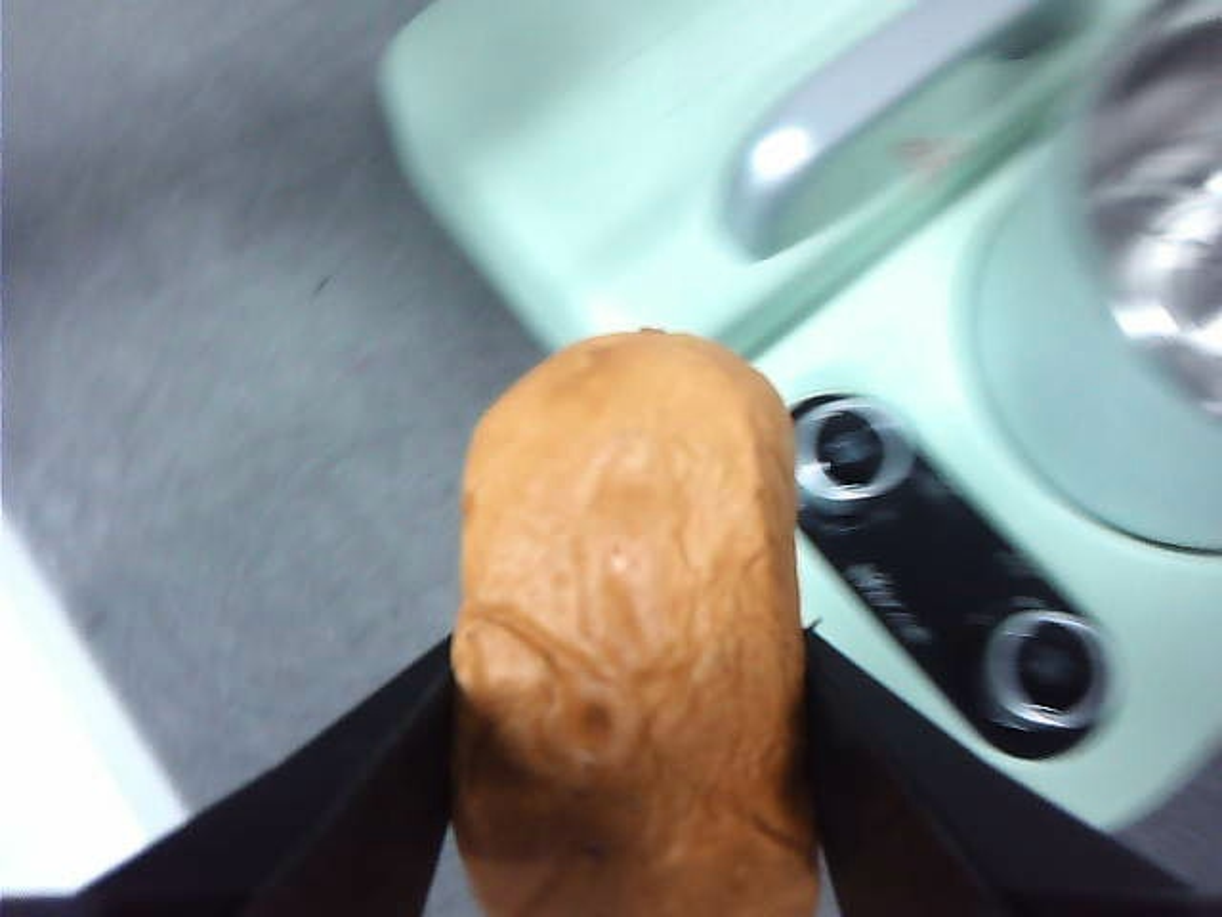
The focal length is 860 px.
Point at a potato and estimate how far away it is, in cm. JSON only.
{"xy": [631, 629], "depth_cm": 10.2}
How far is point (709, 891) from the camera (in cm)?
9.6
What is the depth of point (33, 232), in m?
0.39
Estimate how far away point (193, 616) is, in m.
0.34
